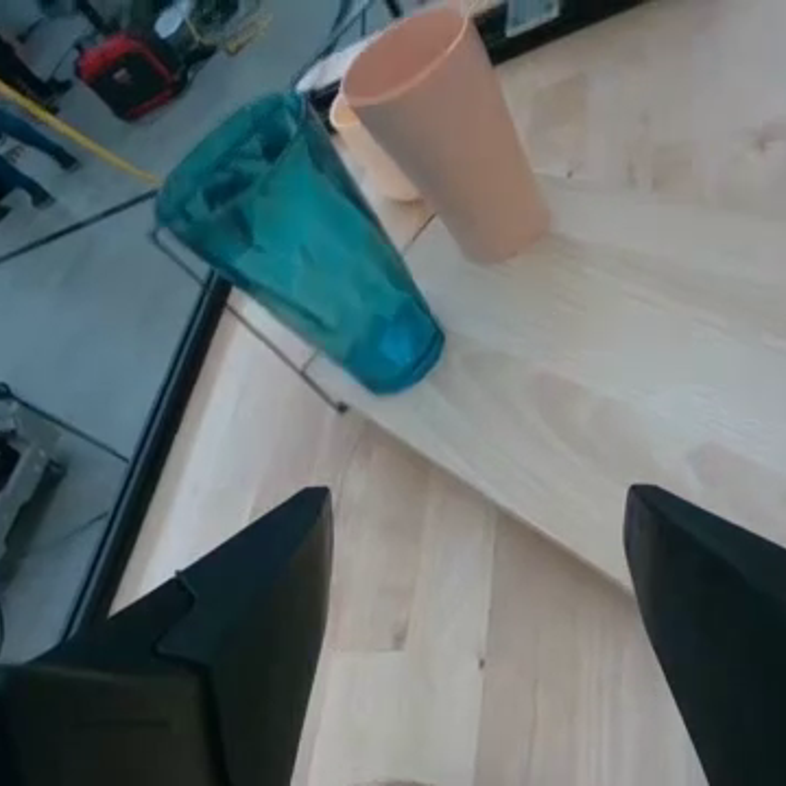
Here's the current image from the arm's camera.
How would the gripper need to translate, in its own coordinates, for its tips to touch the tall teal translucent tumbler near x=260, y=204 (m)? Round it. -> left 0.08; up 0.03; forward 0.21
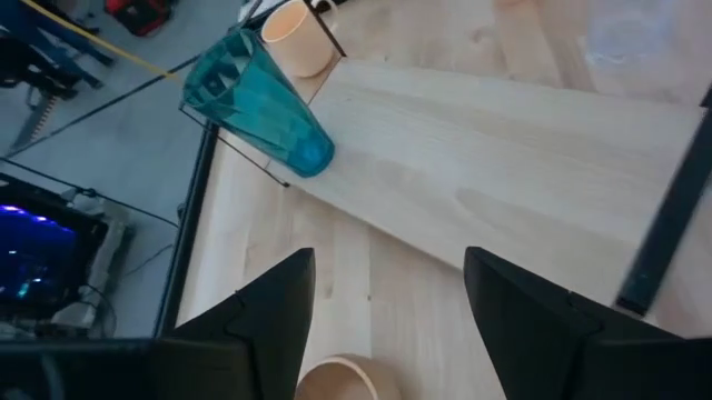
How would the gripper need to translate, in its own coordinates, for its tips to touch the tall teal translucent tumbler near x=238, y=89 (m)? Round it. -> left 0.11; up 0.04; forward 0.22
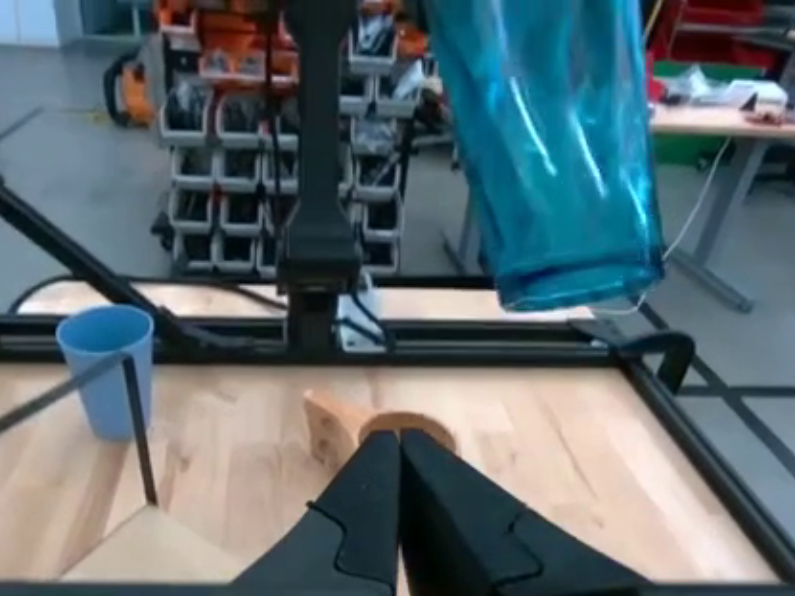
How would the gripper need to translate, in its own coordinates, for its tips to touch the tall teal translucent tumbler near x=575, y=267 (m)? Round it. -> right 0.08; up 0.00; forward 0.14
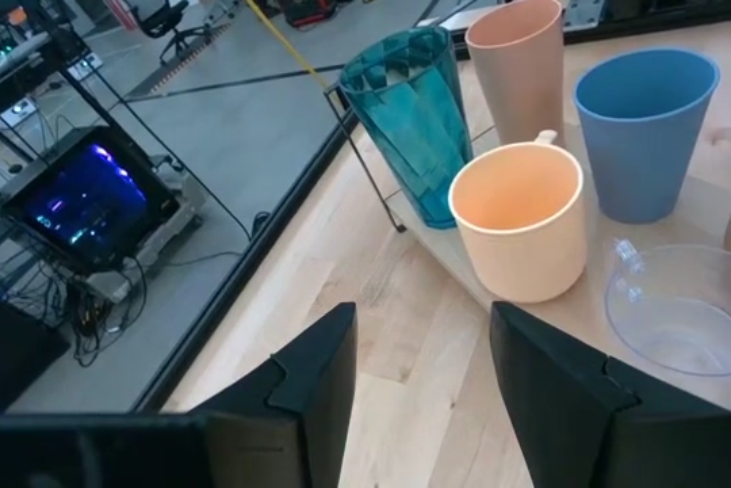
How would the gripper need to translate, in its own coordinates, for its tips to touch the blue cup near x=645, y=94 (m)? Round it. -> right 0.17; up 0.05; forward 0.23
